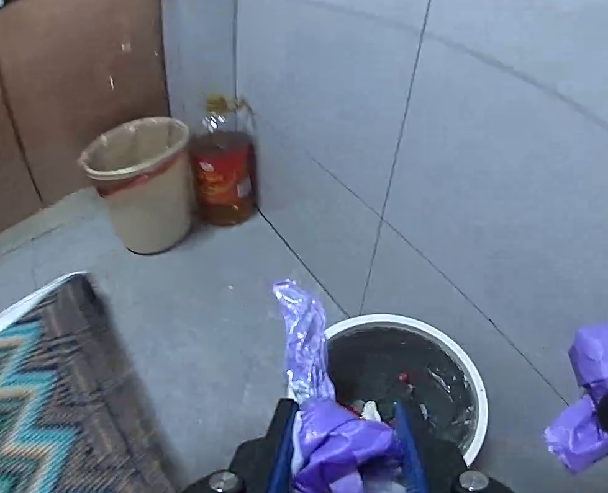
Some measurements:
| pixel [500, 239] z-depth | 16.0 inches. |
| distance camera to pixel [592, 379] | 4.7 inches. |
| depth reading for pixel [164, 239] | 37.1 inches. |
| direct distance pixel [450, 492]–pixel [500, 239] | 15.8 inches. |
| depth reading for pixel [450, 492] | 2.6 inches. |
